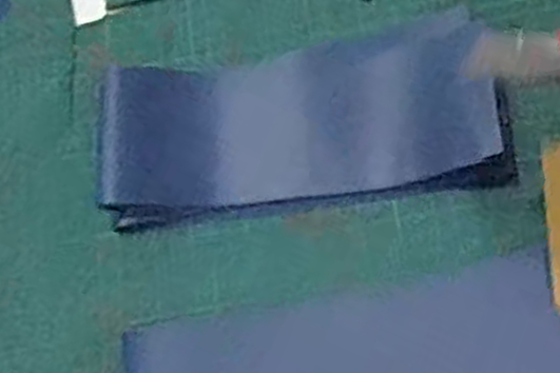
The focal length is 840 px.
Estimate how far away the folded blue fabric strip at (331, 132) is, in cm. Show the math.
Endpoints: (97, 143), (504, 92)
True size ≈ 23.0 cm
Size in pixels = √((504 − 97)² + (143 − 92)²) = 410 px
Depth = focal length × true size / size in pixels = 840 × 23.0 / 410 = 47.1 cm
